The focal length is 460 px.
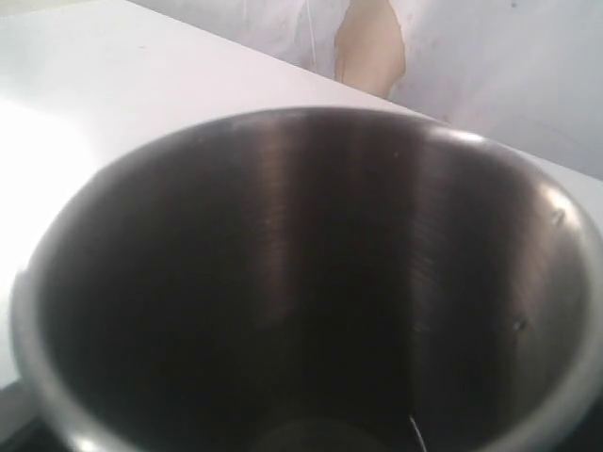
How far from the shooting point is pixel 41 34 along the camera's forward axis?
0.640 meters

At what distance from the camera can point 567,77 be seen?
33.0cm

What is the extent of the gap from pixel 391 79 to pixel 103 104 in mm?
277

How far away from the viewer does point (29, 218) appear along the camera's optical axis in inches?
11.29

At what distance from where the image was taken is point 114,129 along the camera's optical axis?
390 millimetres

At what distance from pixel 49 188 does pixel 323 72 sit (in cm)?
32.0

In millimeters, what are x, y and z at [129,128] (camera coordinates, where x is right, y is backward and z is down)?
(-153, -392, -68)

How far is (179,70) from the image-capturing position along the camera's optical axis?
0.512 meters

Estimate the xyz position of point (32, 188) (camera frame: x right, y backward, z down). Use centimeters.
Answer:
(-19.0, -31.6, -1.4)

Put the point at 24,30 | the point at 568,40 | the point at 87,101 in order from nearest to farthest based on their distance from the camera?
the point at 568,40, the point at 87,101, the point at 24,30

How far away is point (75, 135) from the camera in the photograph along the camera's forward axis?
1.255ft

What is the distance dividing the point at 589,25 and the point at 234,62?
0.353 metres

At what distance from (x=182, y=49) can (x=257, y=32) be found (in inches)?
3.94

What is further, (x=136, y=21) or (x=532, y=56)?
(x=136, y=21)

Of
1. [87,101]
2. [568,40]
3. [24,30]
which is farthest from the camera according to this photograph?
[24,30]

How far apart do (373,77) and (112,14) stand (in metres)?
0.492

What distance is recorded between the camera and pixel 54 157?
352 millimetres

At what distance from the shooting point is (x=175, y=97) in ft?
1.474

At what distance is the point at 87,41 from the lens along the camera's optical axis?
1.995 ft

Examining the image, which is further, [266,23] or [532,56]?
[266,23]

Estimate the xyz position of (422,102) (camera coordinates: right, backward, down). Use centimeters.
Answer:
(10.6, -43.4, -10.0)

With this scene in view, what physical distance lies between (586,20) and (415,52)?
0.142 m

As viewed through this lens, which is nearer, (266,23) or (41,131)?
(41,131)
